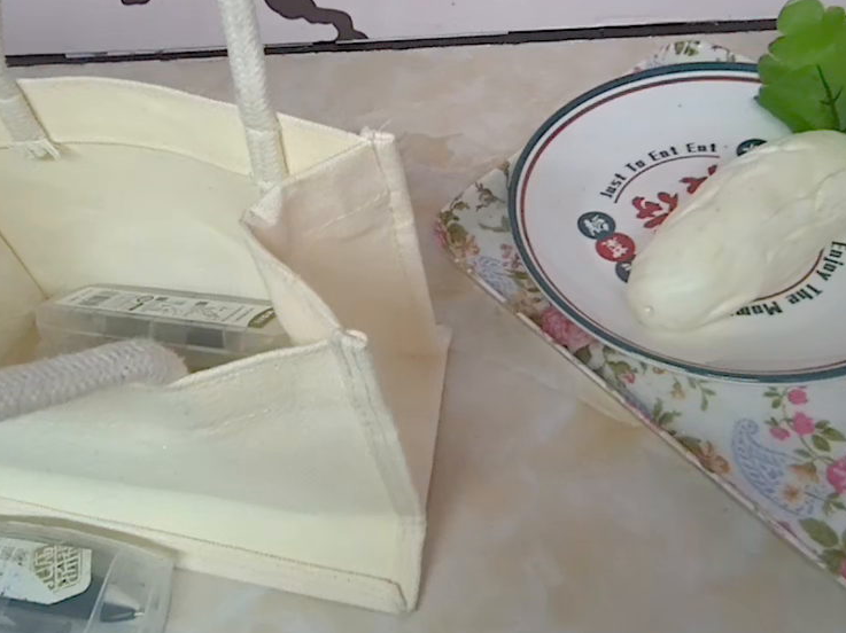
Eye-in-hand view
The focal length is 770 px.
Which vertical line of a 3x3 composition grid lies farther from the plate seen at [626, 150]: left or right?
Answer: left
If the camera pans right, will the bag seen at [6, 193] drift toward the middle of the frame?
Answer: no
